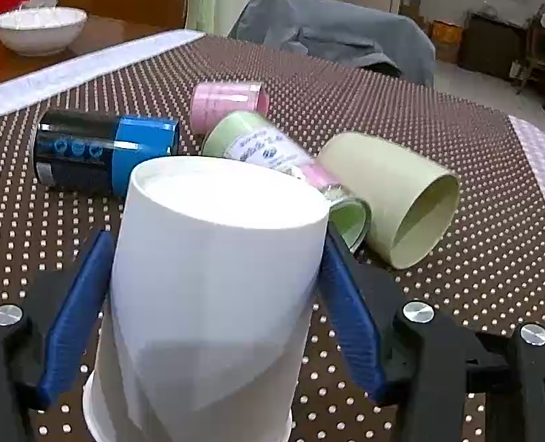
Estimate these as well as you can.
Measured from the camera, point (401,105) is 0.599 meters away.
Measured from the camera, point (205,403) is 0.099 meters away.
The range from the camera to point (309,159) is 0.282 meters.
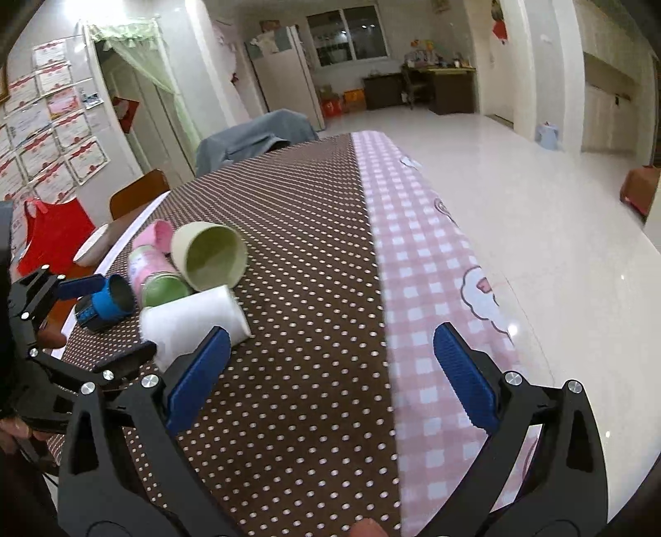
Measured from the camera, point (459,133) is 2.375 meters away.
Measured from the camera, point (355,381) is 0.167 meters away.
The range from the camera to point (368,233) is 0.285 meters.
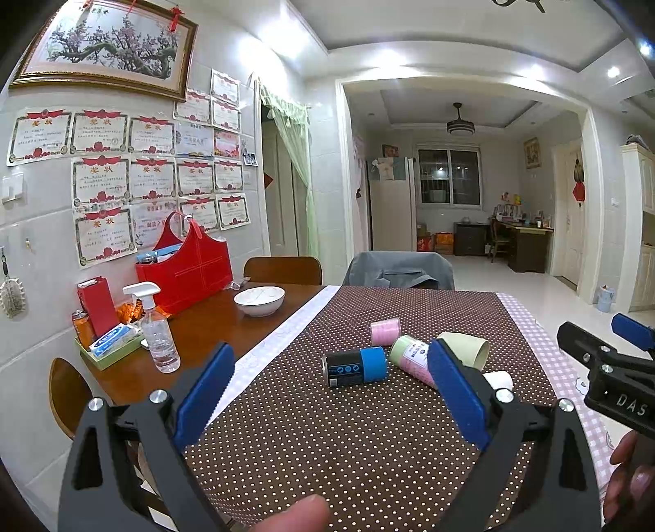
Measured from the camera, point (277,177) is 2.434 meters away.
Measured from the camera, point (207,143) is 1.121 meters away.
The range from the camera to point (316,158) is 2.423 meters.
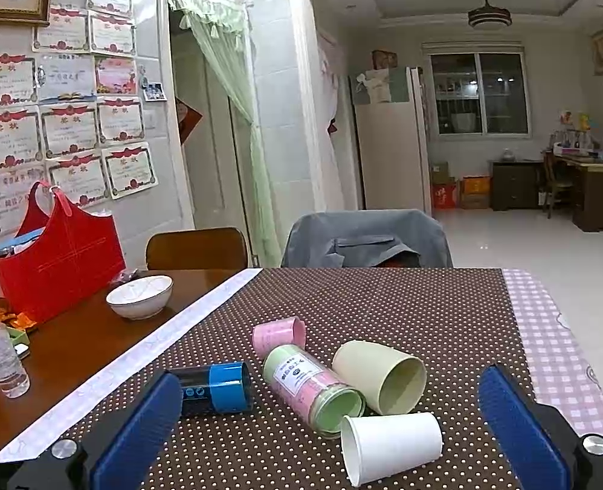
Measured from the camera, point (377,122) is 3.750 meters away.
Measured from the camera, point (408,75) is 3.479 meters away.
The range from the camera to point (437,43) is 4.238 meters.
